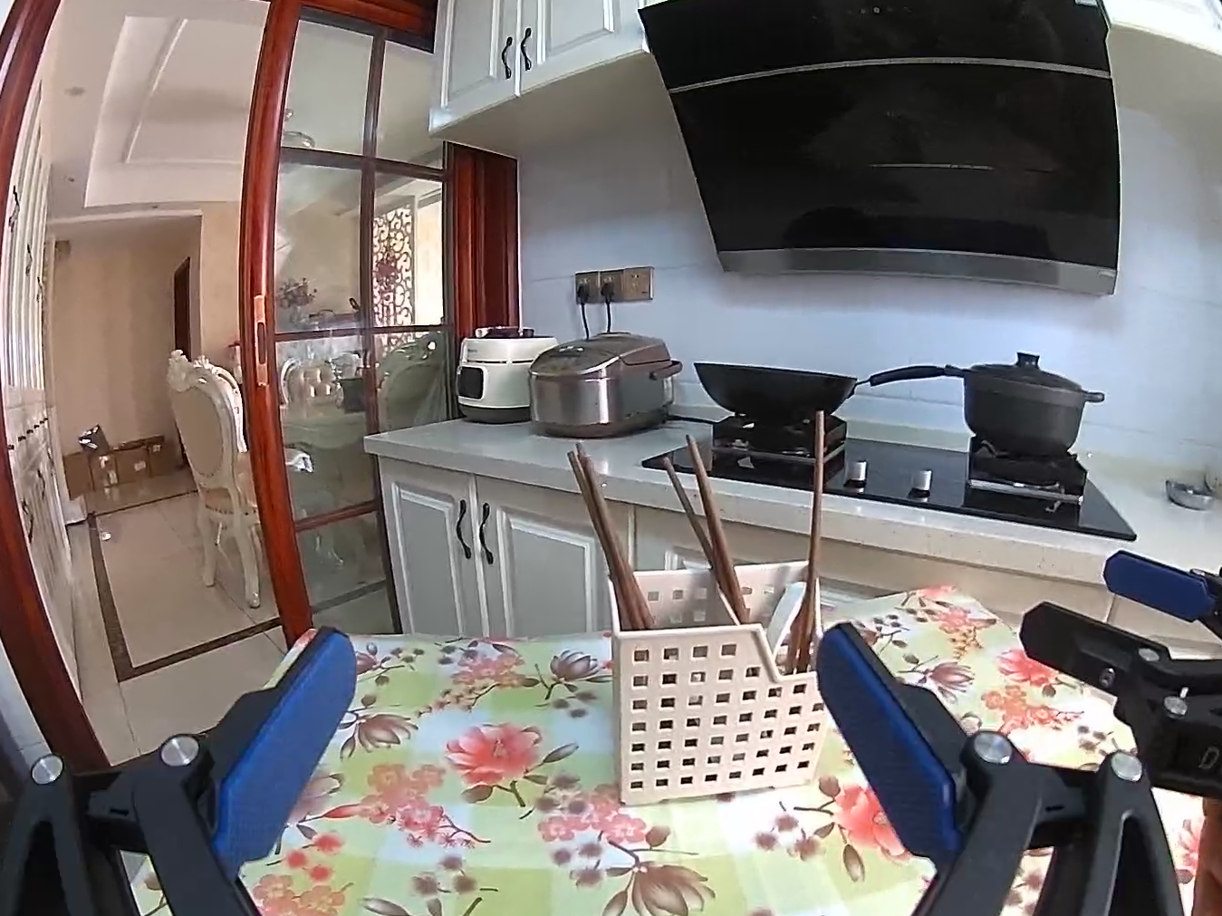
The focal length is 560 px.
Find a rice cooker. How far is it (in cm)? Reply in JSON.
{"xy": [603, 387], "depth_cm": 117.1}
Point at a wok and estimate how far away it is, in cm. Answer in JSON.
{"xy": [775, 391], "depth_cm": 88.9}
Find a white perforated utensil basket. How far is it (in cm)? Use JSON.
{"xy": [716, 713], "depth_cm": 31.6}
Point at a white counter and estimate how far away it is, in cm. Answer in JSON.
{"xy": [517, 450], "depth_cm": 109.9}
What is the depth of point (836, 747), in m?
0.376
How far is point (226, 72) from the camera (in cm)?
208.4
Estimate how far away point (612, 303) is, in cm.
150.9
